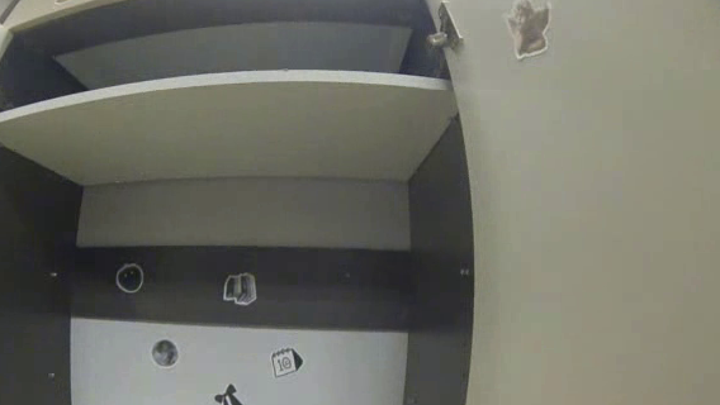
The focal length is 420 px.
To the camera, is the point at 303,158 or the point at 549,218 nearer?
the point at 549,218

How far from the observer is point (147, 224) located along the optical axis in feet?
1.737

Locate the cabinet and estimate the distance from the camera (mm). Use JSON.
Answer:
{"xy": [232, 125], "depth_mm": 407}

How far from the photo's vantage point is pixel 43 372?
0.373m

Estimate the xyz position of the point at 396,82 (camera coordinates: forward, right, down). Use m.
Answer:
(0.341, 0.036, -0.119)

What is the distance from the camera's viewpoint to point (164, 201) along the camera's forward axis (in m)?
0.544

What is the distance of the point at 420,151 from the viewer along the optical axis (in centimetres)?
47.9

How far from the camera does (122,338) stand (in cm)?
46.9

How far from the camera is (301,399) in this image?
1.556 ft

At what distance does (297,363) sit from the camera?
0.492 metres

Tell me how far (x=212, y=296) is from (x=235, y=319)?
0.048m

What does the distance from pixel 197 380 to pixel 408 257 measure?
35.1cm

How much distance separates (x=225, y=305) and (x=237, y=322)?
31 millimetres

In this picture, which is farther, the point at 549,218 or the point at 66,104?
the point at 66,104

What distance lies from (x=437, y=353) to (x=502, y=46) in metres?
0.327

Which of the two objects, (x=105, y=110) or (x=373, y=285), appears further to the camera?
(x=373, y=285)

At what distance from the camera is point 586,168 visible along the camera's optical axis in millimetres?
166

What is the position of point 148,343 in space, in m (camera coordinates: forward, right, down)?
(0.473, -0.289, 0.212)
